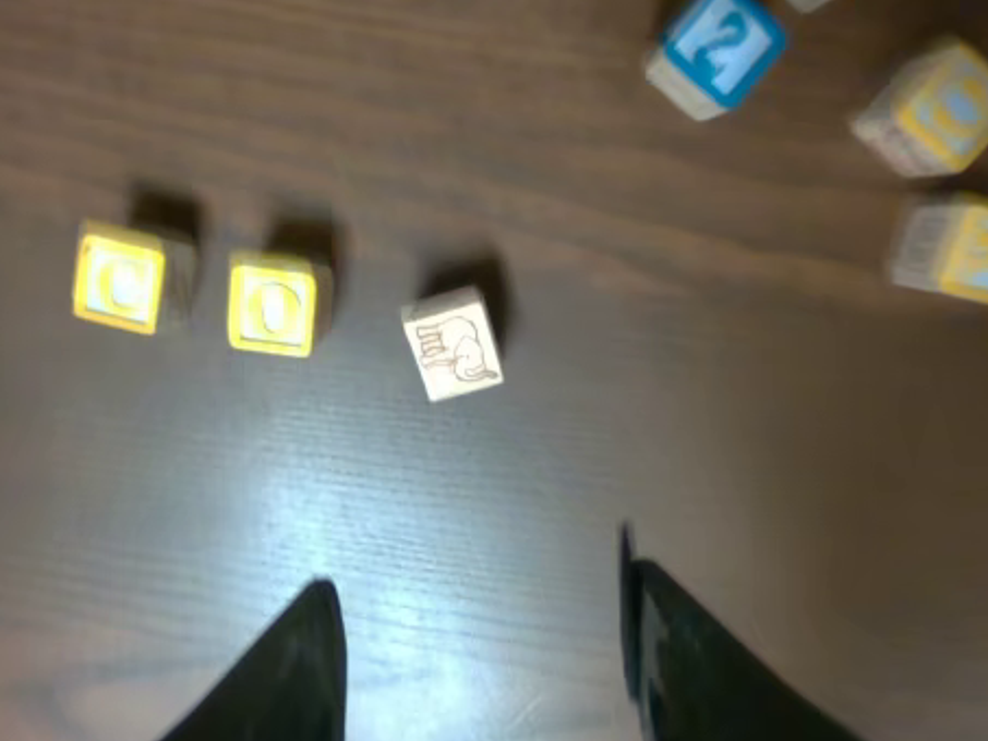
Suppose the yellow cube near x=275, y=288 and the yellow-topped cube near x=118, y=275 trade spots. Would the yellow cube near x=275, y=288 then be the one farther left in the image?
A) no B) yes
B
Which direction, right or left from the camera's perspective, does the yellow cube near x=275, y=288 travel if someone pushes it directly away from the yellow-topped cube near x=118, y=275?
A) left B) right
B
